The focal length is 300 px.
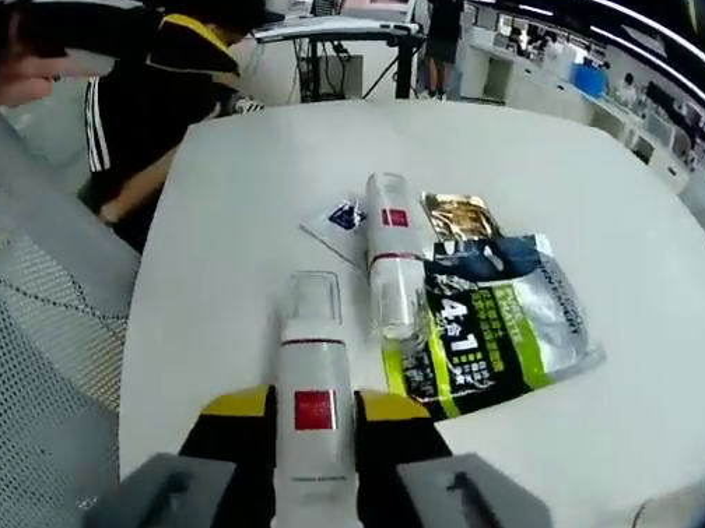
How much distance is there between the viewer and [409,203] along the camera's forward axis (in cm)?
18.4

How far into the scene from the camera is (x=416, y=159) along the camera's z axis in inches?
11.40

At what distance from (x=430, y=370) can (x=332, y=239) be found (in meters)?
0.108

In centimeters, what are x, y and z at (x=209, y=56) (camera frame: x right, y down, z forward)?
(-6.5, -10.0, 10.2)

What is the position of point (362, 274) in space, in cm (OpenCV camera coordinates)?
(0.7, 0.6, 18.2)

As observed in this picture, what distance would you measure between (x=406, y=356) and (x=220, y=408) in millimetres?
94

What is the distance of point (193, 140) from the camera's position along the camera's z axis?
1.054 feet

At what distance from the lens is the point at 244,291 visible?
0.553ft

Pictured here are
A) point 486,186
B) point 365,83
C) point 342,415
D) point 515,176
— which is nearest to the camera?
point 342,415

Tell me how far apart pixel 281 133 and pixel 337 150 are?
0.280ft

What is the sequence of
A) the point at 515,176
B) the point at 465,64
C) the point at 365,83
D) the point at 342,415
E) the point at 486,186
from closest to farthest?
the point at 342,415 → the point at 486,186 → the point at 515,176 → the point at 365,83 → the point at 465,64

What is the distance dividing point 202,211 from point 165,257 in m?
0.055

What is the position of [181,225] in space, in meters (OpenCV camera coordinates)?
(-0.137, -0.031, 0.207)

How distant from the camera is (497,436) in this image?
0.380 feet

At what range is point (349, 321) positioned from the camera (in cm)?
16.0

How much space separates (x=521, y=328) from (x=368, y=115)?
34.0cm

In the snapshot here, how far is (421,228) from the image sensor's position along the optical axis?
21.2 cm

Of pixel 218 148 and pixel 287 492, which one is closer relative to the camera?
pixel 287 492

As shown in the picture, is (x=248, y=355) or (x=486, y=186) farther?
(x=486, y=186)

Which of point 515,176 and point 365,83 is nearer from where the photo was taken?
point 515,176

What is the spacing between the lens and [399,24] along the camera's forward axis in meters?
0.349

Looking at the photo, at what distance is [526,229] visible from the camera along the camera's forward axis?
22.4cm

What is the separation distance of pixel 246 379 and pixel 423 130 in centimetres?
35.0
